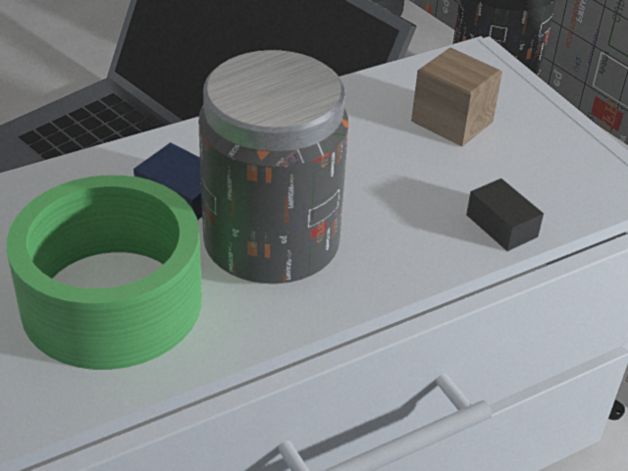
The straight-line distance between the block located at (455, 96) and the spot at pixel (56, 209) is 255 millimeters.
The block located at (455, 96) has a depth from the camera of 665 millimeters.
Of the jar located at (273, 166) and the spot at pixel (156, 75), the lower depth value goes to the jar located at (273, 166).
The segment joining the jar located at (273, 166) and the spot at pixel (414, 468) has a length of 247 millimeters.
